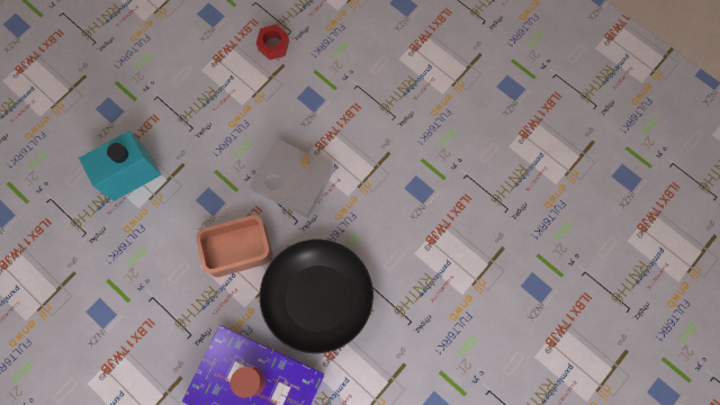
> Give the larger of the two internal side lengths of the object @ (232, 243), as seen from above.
approx. 73 mm
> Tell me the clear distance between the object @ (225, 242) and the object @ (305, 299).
approx. 9 mm
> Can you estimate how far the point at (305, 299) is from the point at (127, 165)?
approx. 267 mm
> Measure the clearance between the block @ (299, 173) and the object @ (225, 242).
approx. 31 mm
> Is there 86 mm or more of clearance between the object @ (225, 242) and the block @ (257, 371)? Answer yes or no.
no
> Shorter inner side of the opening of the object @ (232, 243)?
approx. 47 mm
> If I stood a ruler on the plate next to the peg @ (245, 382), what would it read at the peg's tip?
approx. 48 mm
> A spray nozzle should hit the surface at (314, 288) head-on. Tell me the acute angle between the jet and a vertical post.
approx. 0 degrees
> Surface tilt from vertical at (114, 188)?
approx. 0 degrees
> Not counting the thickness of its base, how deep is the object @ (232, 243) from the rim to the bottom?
approx. 30 mm
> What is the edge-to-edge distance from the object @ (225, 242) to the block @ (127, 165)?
approx. 103 mm
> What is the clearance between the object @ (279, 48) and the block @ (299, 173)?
approx. 122 mm
